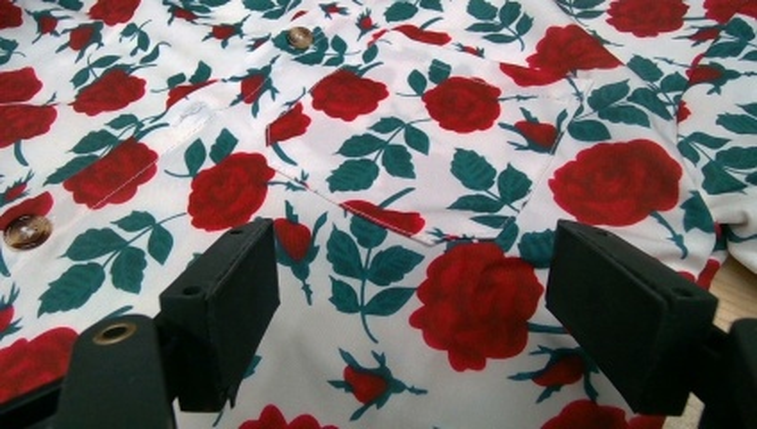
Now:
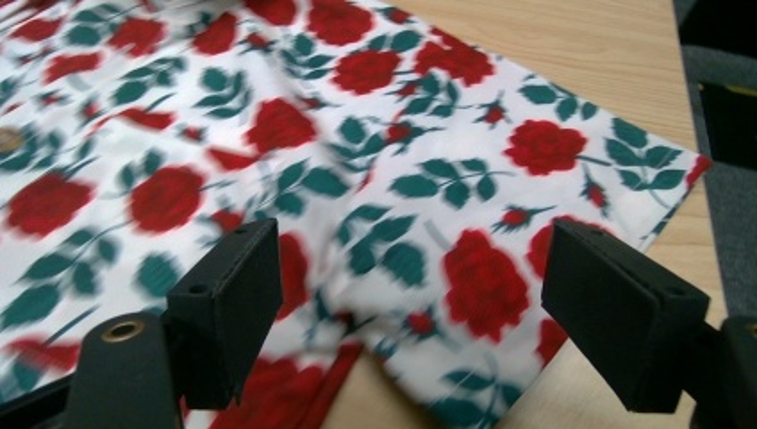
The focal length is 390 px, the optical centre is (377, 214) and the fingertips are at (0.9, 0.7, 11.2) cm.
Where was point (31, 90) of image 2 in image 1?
[314, 1]
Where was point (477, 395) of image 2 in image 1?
out of view
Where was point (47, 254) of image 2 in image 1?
[360, 133]
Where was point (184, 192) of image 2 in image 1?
[481, 100]
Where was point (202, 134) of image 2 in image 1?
[484, 54]
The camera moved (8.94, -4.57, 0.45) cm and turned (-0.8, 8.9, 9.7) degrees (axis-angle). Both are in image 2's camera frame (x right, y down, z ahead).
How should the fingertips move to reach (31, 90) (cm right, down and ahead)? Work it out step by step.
Match in image 1: (314, 1)
Lens distortion: small
Corrected for the turn = (314, 1) rotated by (0.8, -8.9, -9.7) degrees = (211, 4)
Disparity in x = 211 - 31 = 180 px
Pixels from centre = 211 - 377 = -166 px
Depth = (focal length * move right - pixels from centre * move ahead) / disparity = (390 * 8.94 - (-166) * 0.45) / 180 = (3486.6 - (-74.7)) / 180 = 3561.3 / 180 = 19.8 cm
Right of the camera ≈ -17.8 cm
Down from the camera ≈ -6.4 cm
From the fingertips = (right, down, depth) - fingertips = (-17.8, -6.4, 19.8) - (0.9, 0.7, 11.2) = (-18.7, -7.1, 8.6) cm
Is that point where the fingertips would close? no
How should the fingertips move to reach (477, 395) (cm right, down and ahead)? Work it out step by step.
Match in image 1: out of view, so can't triangulate
Depth ≈ 12.0 cm
Right of the camera = (x - centre x) * depth / focal length = (477 - 377) * 12.0 / 390 = 3.1 cm
Down from the camera = (y - centre y) * depth / focal length = (395 - 214) * 12.0 / 390 = 5.6 cm
From the fingertips = (right, down, depth) - fingertips = (3.1, 5.6, 12.0) - (0.9, 0.7, 11.2) = (2.2, 4.9, 0.8) cm
Is that point where the fingertips would close? no
